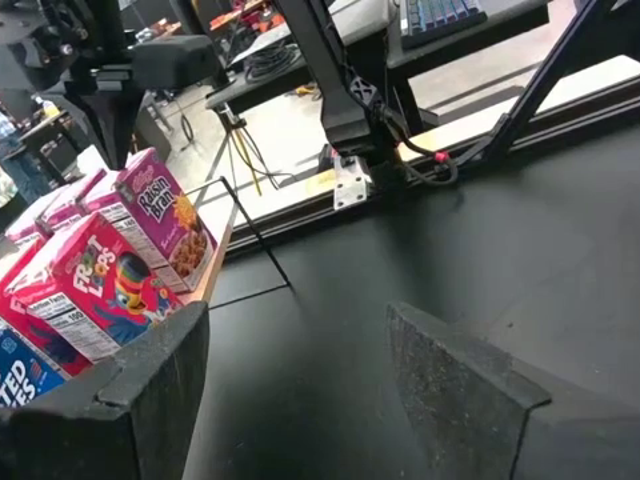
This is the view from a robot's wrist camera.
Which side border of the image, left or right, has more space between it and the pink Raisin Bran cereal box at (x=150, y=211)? Right
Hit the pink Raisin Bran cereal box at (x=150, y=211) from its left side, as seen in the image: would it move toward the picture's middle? Yes
